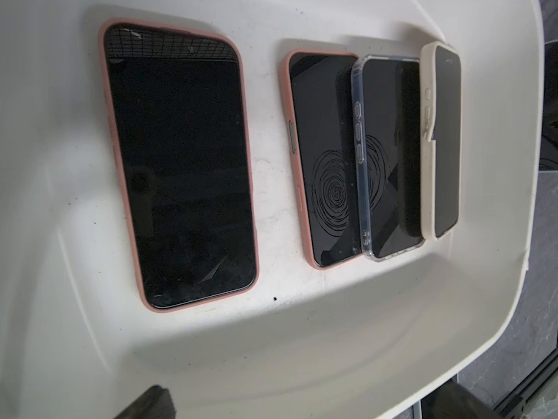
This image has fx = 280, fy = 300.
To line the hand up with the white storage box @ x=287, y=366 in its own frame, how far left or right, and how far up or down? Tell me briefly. You'd move 1.2cm left and 9.1cm down.
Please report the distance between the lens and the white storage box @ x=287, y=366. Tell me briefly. 21.4cm or so.
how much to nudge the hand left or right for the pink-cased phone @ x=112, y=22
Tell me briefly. I'd say 9.6cm left.
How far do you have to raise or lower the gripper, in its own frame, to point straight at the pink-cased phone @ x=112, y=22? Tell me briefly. Should be 11.3cm up.
